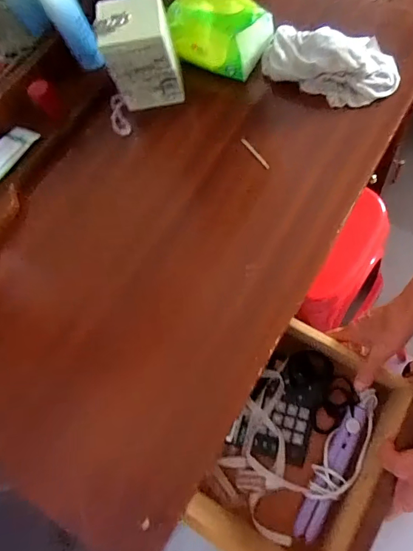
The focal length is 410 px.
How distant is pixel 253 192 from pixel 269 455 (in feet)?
1.110

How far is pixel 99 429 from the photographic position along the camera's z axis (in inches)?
17.99

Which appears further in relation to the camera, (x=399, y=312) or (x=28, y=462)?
(x=28, y=462)

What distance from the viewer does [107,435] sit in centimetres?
45.3

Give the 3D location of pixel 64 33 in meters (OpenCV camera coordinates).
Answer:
(-0.182, -0.325, 0.575)

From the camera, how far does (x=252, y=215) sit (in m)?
0.514

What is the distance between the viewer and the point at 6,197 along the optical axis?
0.577 metres

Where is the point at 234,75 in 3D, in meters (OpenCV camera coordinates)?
(0.046, -0.298, 0.597)

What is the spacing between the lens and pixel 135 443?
44.8 cm

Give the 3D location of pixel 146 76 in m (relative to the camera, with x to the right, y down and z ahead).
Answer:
(-0.074, -0.266, 0.554)

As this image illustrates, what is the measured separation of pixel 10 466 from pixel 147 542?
15.6 centimetres

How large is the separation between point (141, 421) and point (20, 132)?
0.416 meters

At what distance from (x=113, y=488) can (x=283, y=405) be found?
21.9 cm

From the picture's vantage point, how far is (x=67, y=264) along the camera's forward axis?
534 millimetres

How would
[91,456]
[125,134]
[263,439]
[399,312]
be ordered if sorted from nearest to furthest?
1. [399,312]
2. [91,456]
3. [263,439]
4. [125,134]

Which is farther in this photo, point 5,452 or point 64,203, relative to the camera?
point 64,203

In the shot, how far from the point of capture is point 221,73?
60.0 centimetres

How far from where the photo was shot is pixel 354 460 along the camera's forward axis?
48.0 centimetres

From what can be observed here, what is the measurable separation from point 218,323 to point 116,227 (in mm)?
186

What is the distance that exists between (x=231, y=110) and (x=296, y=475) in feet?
1.633

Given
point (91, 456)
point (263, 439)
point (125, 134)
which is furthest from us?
point (125, 134)

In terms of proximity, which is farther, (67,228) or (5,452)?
(67,228)

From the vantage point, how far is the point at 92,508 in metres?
0.421
